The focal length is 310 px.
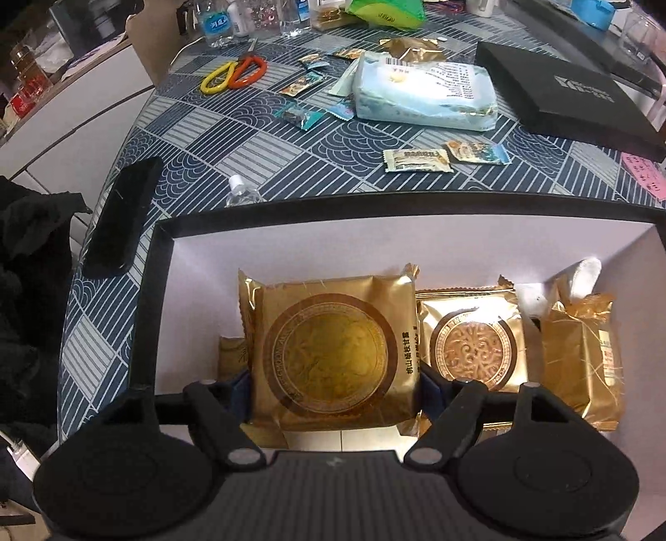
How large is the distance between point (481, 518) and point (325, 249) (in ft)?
0.447

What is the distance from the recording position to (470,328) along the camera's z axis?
178 millimetres

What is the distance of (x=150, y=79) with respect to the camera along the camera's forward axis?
51.9 centimetres

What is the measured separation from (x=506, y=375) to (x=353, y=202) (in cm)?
13.6

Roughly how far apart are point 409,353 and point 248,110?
0.369 m

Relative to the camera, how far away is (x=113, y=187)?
1.012 feet

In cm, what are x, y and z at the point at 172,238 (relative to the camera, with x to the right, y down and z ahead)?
(-8.4, -2.8, 14.5)

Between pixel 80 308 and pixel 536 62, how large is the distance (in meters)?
0.701

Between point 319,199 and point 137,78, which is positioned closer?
point 319,199

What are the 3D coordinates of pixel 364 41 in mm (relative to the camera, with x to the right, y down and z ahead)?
(52, -424, 398)

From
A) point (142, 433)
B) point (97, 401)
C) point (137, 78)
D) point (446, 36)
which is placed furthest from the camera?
point (137, 78)

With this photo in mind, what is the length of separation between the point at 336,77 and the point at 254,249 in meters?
0.335

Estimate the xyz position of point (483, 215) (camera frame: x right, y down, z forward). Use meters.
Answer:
(0.071, -0.036, 0.133)

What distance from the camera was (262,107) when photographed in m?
0.341

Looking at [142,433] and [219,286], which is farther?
[219,286]

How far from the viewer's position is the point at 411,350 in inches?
4.91

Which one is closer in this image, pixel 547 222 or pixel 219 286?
pixel 547 222

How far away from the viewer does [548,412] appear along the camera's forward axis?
70 mm

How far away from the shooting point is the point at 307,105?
330 millimetres

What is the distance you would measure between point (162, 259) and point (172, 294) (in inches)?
0.72

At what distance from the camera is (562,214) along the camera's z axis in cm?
12.8

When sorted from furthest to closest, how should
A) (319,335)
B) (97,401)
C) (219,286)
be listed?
(97,401)
(219,286)
(319,335)

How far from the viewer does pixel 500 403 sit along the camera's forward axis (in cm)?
8.1
